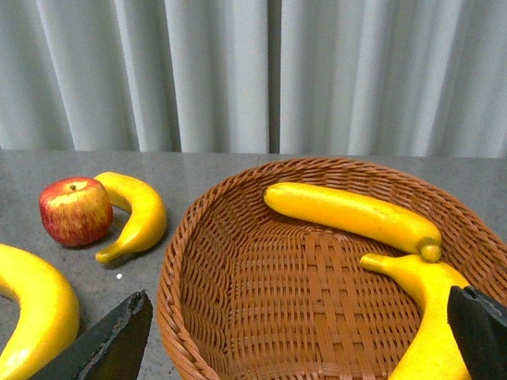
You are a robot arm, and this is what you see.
[request] If you had to point to where the apple is, would you point right or left of centre?
[reply] Left
[request] When listing objects in order starting from the image's left edge, does the apple come before or after the gripper?
[reply] Before
